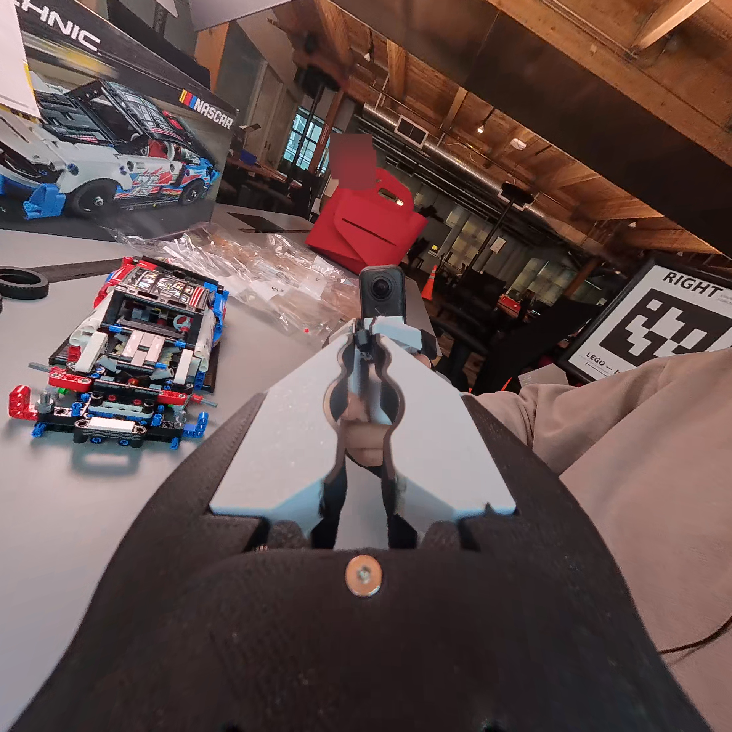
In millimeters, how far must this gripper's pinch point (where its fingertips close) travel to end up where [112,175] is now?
523

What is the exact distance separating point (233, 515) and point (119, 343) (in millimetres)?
313

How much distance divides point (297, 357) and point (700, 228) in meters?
5.276

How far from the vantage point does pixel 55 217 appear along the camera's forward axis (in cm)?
41.3

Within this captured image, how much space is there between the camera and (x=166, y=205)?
52.0 cm

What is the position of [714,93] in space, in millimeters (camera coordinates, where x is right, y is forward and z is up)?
(3239, 2853, 2534)

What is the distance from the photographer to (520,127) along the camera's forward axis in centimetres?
469.4

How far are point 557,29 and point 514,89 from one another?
20.13 inches

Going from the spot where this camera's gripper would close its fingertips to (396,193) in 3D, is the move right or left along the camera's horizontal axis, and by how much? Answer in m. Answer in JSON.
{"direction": "right", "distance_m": 0.092}

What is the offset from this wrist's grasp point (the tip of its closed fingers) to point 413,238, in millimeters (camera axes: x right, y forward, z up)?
(152, 836, 395)

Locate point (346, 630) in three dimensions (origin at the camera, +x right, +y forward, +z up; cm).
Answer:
(-0.3, 4.4, -3.8)

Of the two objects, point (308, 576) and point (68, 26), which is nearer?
point (308, 576)

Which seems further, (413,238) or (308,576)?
(413,238)

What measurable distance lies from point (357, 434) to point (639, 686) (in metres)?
0.187

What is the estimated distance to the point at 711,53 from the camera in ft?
8.843

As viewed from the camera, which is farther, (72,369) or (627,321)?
(627,321)

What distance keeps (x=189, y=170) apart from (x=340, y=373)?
1.969 ft

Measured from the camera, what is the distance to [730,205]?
327.3cm

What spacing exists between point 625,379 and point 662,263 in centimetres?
50.1

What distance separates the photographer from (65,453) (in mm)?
209

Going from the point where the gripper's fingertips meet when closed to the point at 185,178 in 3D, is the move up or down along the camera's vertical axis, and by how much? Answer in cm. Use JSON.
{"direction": "up", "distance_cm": 30.3}

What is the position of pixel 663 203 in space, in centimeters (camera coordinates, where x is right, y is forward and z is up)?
(340.9, 352.3, 187.0)

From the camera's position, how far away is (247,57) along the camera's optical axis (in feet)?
14.981

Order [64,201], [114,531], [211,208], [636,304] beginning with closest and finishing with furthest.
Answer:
[114,531], [64,201], [211,208], [636,304]

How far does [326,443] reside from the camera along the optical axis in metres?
0.079

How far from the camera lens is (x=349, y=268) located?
1.038 meters

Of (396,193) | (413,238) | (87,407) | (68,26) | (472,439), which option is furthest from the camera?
(413,238)
